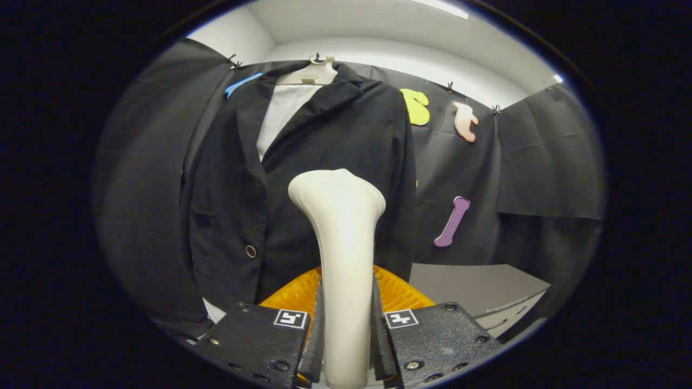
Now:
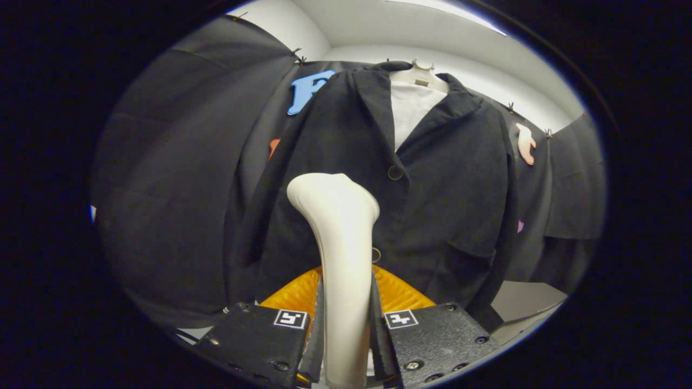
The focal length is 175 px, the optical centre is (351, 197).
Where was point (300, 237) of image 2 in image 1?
[206, 240]
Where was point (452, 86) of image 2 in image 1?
[336, 77]
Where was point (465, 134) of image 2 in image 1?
[331, 128]
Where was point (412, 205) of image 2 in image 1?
[270, 208]
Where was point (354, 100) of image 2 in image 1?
[231, 118]
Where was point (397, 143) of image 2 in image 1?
[261, 152]
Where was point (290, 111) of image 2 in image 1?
hidden
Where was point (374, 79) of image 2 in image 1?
[255, 90]
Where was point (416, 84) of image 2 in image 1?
[301, 83]
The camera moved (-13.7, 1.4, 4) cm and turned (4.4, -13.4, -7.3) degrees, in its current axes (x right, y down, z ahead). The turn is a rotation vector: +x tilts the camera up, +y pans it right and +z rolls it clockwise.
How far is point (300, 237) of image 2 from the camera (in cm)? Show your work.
Same point in image 1: (206, 240)
Lens distortion: too large to triangulate
Depth: about 21.7 cm
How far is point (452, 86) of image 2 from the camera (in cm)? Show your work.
Same point in image 1: (336, 77)
Lens distortion: too large to triangulate
Depth: about 23.7 cm
